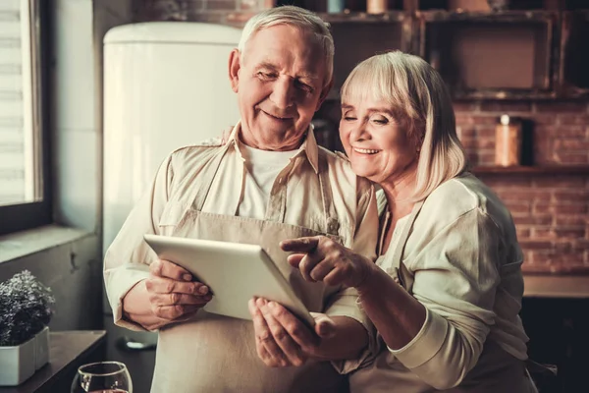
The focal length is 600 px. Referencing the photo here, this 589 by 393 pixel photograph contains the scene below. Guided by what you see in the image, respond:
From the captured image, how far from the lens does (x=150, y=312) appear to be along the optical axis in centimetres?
133

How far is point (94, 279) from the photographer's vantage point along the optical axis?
275 centimetres

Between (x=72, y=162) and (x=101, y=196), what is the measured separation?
0.67 ft

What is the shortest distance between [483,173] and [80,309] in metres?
2.38

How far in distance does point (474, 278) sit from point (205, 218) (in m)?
0.62

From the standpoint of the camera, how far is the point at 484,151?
3.65 meters

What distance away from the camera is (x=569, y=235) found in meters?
3.63

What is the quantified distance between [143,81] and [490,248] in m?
1.74

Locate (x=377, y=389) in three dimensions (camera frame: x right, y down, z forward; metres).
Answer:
(0.20, 0.46, 1.44)

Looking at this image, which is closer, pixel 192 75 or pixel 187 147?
pixel 187 147

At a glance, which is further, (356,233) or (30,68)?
(30,68)

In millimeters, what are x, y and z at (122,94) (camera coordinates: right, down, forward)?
(-735, -434, 2572)

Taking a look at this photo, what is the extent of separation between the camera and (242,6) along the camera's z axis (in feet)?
11.8

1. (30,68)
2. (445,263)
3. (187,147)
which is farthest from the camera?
(30,68)

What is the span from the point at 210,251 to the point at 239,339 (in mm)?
435

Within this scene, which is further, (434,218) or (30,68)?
(30,68)

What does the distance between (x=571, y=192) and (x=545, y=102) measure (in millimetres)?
561

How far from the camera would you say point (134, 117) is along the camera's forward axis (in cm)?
256

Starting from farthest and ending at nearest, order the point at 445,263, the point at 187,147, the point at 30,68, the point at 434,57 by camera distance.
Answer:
the point at 434,57 > the point at 30,68 > the point at 187,147 > the point at 445,263

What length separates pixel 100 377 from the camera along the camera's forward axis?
1132 millimetres

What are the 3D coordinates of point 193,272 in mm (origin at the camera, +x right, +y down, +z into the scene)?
(-197, 149, 1178)

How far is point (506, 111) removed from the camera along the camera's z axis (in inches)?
144

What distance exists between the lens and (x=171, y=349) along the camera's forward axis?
4.66ft
